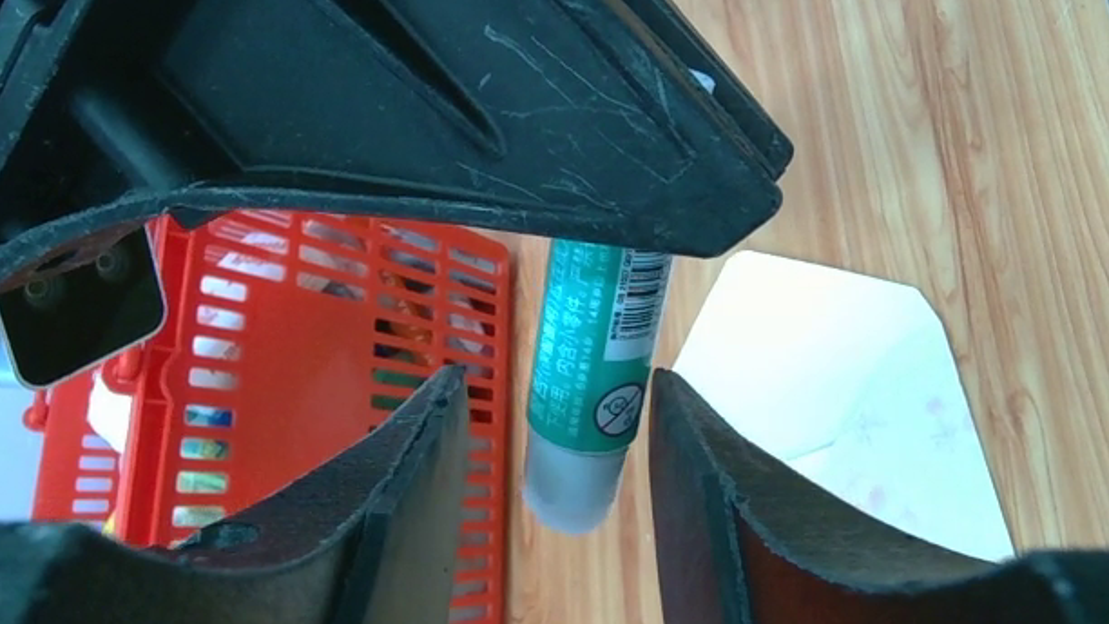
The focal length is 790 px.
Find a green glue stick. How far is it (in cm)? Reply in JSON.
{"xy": [606, 282], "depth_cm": 11.5}
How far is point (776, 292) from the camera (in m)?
0.372
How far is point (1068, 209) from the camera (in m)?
0.281
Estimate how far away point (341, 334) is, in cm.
43.7
